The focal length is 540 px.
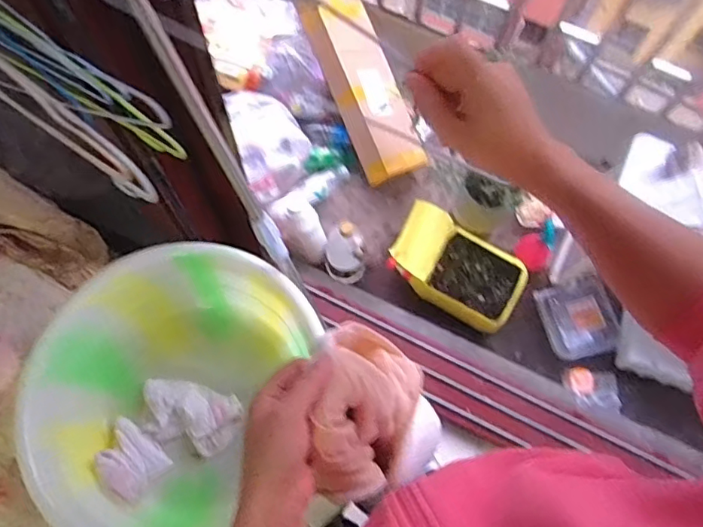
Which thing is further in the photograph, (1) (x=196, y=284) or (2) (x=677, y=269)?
(1) (x=196, y=284)

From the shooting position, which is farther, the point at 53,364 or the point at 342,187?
the point at 342,187

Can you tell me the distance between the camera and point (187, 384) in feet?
3.157

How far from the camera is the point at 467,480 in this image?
1.274 ft

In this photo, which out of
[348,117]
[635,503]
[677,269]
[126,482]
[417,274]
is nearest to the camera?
[635,503]

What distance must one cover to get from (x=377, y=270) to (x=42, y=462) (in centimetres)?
94.0

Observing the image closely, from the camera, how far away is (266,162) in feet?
4.625

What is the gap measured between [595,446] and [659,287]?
105.8 cm

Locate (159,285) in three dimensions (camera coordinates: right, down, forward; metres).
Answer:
(-0.336, 0.039, 0.948)

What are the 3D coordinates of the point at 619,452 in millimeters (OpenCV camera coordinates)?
(637, 449, 1286)

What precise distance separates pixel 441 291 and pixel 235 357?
2.014ft

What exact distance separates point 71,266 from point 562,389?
1152mm

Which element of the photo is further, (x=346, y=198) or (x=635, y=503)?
(x=346, y=198)

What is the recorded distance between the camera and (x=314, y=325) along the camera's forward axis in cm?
84.2

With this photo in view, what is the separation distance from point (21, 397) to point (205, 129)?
0.520 meters

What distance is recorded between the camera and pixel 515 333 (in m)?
1.478

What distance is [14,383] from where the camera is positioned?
83.8 cm

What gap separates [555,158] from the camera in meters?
0.387

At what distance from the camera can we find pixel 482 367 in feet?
4.463

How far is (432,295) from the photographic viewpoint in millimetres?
1424

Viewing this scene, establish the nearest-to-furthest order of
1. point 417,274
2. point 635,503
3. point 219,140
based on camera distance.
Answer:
point 635,503 < point 219,140 < point 417,274

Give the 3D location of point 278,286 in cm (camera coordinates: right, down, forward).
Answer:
(-11.8, 3.7, 86.9)

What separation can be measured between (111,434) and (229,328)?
0.874 ft
